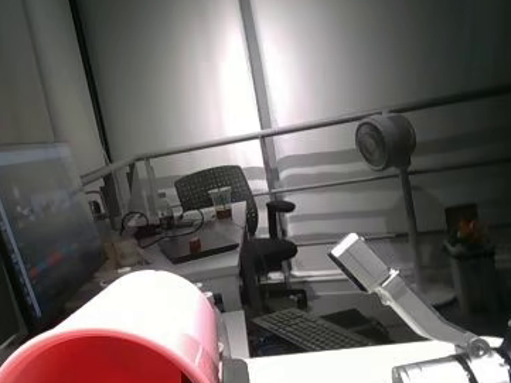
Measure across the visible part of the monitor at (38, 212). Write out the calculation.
Actual size ≈ 36.1 cm
Endpoints: (14, 144), (69, 299)
Size in the image = √((69 − 14)² + (299 − 144)²) = 164 px
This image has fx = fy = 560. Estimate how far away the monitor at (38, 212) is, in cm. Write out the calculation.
Distance from the camera = focal length × actual size / size in the image = 560 × 36.1 / 164 = 123.3 cm
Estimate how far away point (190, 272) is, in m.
1.592
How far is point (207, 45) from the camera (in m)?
3.142
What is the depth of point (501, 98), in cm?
283.2
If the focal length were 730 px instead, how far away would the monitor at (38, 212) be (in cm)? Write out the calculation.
Distance from the camera = focal length × actual size / size in the image = 730 × 36.1 / 164 = 160.7 cm
